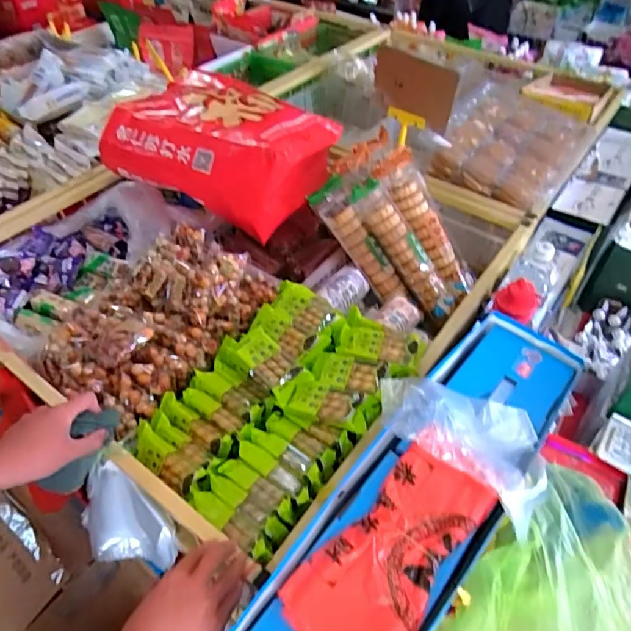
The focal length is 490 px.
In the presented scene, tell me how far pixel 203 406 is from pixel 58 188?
2.264ft

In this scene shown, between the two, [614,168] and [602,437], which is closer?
[602,437]

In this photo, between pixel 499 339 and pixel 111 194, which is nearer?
pixel 499 339

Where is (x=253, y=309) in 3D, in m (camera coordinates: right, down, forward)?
(-0.109, -0.010, 0.854)

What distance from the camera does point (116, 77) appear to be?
4.523 ft

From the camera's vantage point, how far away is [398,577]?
1.540ft

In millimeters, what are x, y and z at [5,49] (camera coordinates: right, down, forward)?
(-1010, -865, 1580)

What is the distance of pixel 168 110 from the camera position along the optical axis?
96.2 centimetres

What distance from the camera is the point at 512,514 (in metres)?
0.510

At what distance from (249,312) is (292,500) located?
1.141ft

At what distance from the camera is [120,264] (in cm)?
95.8

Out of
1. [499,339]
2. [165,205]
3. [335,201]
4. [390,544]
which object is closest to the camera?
[390,544]

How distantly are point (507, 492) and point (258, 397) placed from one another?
1.175ft

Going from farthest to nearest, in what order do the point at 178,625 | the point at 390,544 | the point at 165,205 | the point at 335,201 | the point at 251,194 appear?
1. the point at 165,205
2. the point at 335,201
3. the point at 251,194
4. the point at 390,544
5. the point at 178,625

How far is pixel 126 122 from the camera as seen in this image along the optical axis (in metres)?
0.971

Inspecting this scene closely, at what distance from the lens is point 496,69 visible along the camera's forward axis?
5.512 feet

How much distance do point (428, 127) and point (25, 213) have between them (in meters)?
0.882

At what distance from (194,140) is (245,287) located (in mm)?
292

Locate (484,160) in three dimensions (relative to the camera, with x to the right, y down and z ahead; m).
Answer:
(0.390, -0.359, 1.122)

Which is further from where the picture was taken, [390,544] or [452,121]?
[452,121]

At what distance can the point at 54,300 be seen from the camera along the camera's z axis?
0.920 meters

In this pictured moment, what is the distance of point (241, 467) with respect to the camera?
64.0cm

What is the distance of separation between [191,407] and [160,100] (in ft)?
2.157
